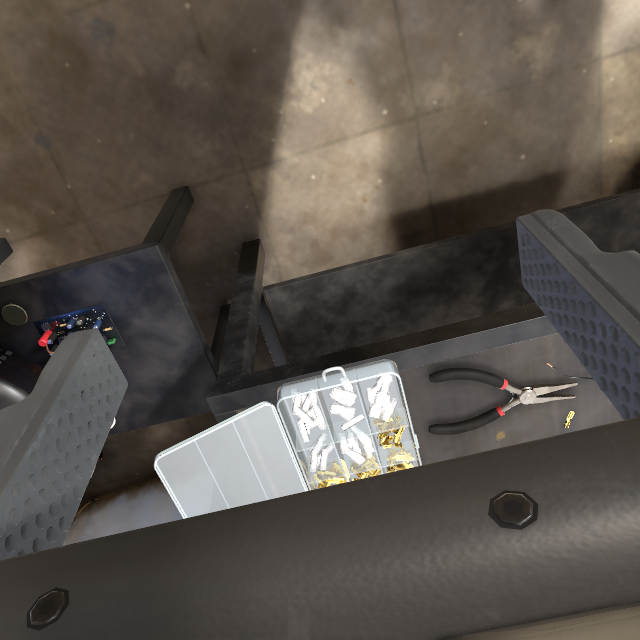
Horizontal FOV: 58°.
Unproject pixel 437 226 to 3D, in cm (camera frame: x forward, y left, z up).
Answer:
(75.2, -15.4, 12.2)

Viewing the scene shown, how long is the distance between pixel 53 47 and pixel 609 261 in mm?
684

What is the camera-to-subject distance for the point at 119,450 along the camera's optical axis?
0.925m

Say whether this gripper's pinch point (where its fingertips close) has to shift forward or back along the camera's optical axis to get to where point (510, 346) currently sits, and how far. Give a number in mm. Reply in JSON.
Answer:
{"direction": "forward", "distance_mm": 300}

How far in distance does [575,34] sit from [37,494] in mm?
722

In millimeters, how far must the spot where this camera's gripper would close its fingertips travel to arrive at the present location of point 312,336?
558

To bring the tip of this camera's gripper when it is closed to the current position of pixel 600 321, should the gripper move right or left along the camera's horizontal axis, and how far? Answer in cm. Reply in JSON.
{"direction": "right", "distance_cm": 5.4}

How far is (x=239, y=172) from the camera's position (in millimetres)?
705

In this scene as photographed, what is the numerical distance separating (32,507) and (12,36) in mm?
675

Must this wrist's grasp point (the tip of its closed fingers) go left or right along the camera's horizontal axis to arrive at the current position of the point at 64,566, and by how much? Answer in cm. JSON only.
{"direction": "left", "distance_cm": 2.7}

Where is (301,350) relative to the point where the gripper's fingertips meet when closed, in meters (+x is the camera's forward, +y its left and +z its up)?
(0.567, 0.020, -0.042)

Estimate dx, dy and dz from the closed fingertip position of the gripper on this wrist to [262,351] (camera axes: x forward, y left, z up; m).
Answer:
(0.687, 0.081, -0.050)

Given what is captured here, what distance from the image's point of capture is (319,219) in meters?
0.740

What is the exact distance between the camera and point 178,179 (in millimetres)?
707

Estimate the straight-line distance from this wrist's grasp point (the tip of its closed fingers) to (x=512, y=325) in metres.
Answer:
0.327

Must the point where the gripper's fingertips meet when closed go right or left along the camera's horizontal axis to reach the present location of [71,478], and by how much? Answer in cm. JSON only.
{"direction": "left", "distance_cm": 5.0}

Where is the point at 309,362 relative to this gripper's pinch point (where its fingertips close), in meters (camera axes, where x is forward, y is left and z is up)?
(0.318, 0.006, -0.039)

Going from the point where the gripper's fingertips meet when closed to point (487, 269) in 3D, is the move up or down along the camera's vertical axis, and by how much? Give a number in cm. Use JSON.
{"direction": "up", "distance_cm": 5.5}

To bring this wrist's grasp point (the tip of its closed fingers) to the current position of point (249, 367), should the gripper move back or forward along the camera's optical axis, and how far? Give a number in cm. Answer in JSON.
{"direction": "forward", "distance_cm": 36.6}

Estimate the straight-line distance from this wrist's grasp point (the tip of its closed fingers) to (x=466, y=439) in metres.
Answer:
0.387
